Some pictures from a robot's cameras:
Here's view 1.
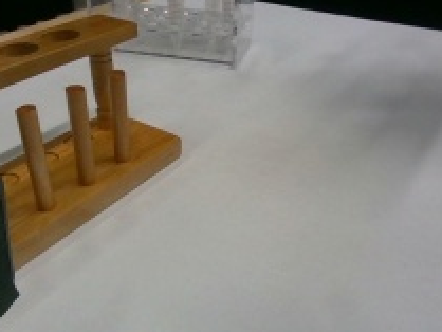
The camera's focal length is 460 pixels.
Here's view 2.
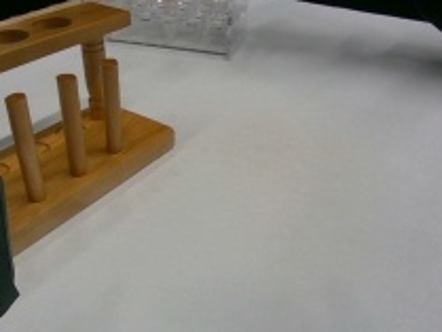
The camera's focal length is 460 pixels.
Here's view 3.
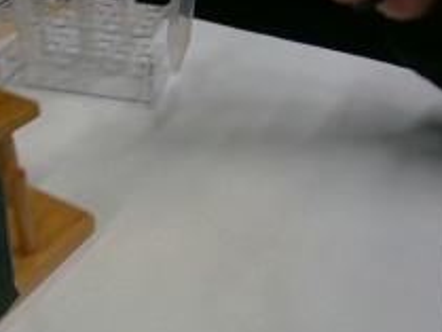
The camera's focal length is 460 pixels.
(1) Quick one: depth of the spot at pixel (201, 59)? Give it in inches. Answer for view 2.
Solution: 17.5
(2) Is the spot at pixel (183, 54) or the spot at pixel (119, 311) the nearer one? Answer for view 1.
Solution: spot at pixel (119, 311)
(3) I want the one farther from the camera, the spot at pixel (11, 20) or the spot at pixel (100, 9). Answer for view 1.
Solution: spot at pixel (11, 20)
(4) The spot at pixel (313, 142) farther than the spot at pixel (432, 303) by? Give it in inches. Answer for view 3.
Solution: 5.3
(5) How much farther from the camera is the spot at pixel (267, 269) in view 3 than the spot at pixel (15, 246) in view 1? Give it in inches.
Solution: 2.8
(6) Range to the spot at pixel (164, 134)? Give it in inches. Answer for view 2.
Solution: 11.7
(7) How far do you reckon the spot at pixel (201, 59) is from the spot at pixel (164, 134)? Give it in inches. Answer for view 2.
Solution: 6.7
